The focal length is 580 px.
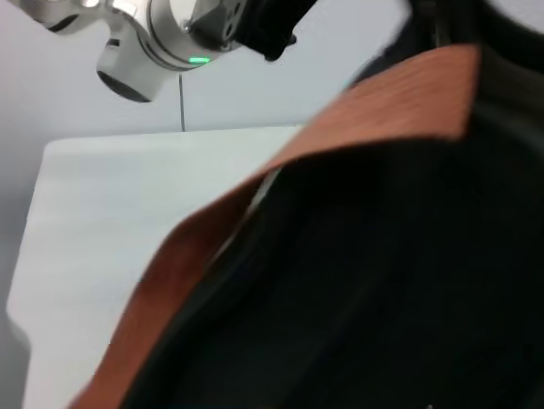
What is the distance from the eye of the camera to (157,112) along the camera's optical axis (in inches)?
33.42

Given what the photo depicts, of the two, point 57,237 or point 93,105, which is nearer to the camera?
point 57,237

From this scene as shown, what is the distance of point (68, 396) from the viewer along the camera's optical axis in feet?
1.323

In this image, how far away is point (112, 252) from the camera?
56.4cm

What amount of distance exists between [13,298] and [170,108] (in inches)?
16.56

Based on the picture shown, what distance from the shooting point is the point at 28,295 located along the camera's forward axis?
50.3 centimetres

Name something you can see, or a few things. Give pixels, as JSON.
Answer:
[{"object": "bag", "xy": [410, 293]}, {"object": "handle", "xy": [247, 215]}]

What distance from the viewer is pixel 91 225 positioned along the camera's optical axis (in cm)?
60.8

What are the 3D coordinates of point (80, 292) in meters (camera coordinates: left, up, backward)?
(0.165, -0.076, -0.508)

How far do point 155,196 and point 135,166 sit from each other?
0.092 meters

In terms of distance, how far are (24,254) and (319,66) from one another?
1.691ft

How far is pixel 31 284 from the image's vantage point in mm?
517

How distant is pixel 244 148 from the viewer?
810 mm

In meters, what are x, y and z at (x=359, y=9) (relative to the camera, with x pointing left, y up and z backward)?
(-0.128, 0.285, -0.861)

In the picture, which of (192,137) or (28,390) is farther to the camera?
(192,137)

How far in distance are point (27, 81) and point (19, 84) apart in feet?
0.034

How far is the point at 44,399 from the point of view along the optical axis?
0.402m

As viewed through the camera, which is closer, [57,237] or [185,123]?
[57,237]
